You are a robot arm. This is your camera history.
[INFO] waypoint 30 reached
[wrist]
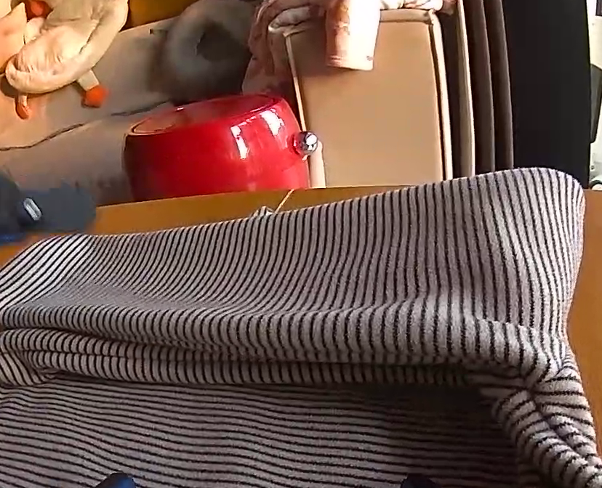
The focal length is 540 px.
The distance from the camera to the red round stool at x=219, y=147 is 67.1 centimeters.
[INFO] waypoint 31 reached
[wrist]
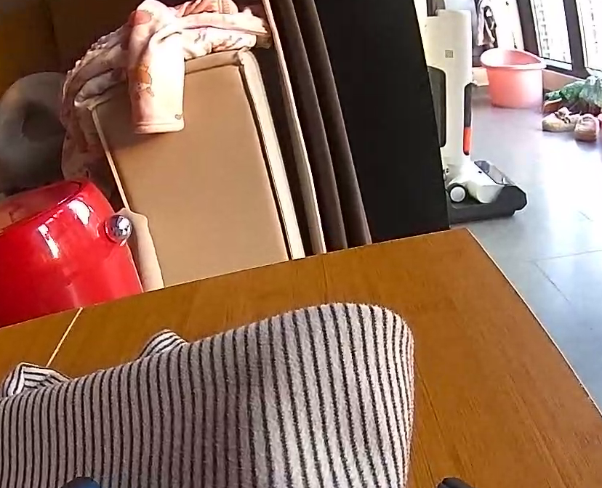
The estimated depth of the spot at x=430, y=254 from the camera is 32.0 centimeters.
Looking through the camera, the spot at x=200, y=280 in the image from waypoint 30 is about 21.4 centimeters away.
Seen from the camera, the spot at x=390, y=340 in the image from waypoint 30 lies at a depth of 15.2 centimeters.
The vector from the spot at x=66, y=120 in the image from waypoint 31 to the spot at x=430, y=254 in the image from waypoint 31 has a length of 78.0 centimeters.
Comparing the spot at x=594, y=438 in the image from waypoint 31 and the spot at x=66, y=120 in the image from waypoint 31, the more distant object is the spot at x=66, y=120 in the image from waypoint 31.
